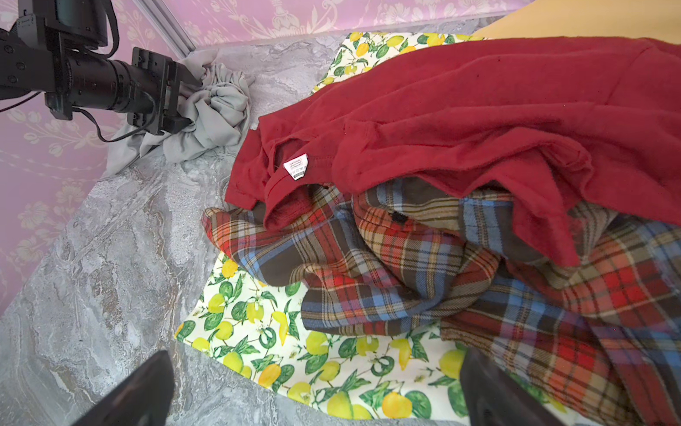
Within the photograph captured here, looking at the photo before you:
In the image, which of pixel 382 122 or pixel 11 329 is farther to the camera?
pixel 11 329

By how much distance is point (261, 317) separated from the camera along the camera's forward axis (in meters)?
0.312

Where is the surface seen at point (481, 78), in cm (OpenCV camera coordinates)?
(12.4, -11.2, 26.8)

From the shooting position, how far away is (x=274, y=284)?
0.289 m

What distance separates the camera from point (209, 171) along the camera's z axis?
1.465 feet

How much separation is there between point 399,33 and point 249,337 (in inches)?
16.92

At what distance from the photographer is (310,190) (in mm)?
343

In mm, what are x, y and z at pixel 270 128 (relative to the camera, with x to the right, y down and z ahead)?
(-98, -111, 394)

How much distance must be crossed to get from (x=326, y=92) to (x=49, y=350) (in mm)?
513

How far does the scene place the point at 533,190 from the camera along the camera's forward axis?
180 millimetres

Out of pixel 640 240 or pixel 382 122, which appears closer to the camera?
pixel 640 240

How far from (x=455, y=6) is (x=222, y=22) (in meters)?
0.479

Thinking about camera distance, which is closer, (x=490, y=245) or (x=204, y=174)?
(x=490, y=245)

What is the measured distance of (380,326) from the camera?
0.238m

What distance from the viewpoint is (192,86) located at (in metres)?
0.431

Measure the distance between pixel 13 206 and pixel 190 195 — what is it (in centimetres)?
37.1

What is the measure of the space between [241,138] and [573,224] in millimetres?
424

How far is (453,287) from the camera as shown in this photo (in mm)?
229

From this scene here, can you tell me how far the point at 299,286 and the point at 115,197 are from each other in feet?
1.378

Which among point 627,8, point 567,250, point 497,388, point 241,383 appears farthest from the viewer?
point 627,8

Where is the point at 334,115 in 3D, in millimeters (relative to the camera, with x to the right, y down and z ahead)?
(-8, -113, 359)

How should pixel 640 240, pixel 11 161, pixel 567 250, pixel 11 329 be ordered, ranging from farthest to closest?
1. pixel 11 161
2. pixel 11 329
3. pixel 640 240
4. pixel 567 250

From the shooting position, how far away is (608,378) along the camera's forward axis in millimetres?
179
